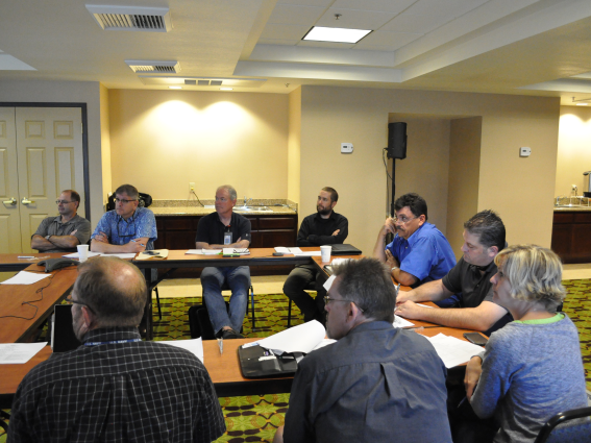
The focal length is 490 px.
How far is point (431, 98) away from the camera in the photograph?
650 centimetres

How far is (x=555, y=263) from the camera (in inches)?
66.5

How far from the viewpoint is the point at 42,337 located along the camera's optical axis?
403 cm

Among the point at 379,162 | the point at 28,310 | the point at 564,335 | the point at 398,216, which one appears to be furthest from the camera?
the point at 379,162

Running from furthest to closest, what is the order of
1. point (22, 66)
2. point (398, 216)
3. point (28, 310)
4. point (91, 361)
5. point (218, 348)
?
1. point (22, 66)
2. point (398, 216)
3. point (28, 310)
4. point (218, 348)
5. point (91, 361)

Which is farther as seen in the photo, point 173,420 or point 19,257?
point 19,257

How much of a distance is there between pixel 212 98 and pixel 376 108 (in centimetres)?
223

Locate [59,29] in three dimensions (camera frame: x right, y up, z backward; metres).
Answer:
(-1.70, 1.39, -3.60)

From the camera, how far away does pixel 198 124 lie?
22.0 feet

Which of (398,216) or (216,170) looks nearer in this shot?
(398,216)

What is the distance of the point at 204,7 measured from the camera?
3100 millimetres

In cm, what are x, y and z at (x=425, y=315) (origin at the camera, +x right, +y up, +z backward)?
(66, -47, -247)

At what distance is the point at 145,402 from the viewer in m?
1.27

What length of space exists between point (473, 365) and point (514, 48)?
10.2ft

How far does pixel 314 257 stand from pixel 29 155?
400 cm

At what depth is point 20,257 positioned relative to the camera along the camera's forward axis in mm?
3976

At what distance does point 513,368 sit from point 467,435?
0.41 meters

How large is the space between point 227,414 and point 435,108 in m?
5.02

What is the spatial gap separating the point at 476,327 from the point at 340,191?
417 centimetres

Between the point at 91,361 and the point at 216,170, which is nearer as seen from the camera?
the point at 91,361

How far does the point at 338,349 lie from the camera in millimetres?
1319

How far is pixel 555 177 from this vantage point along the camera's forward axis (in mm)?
6926

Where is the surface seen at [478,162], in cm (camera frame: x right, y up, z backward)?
(251, 81, -665)
